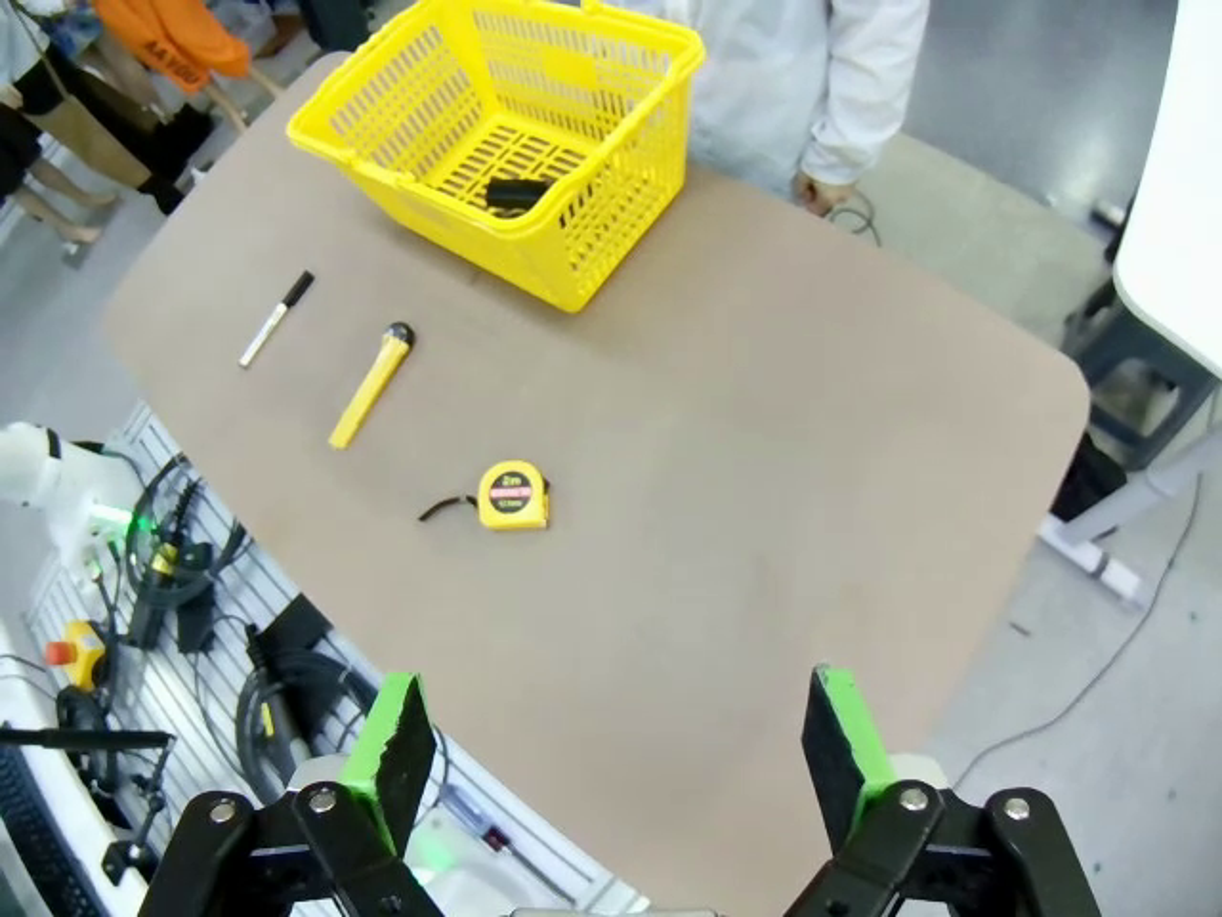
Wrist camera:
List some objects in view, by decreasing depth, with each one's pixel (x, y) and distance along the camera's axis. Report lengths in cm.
orange cloth: [184, 41]; 168.0 cm
black object: [1093, 474]; 126.5 cm
black object: [195, 616]; 80.0 cm
black object: [300, 625]; 76.6 cm
yellow plastic basket: [449, 96]; 70.5 cm
yellow utility knife: [398, 341]; 67.5 cm
black object: [503, 193]; 65.5 cm
yellow tape measure: [512, 495]; 58.9 cm

